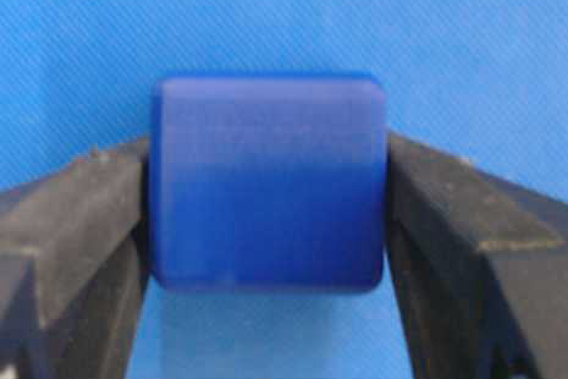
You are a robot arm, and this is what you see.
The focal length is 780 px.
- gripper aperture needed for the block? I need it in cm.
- 4.0 cm
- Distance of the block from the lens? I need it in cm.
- 13.3 cm
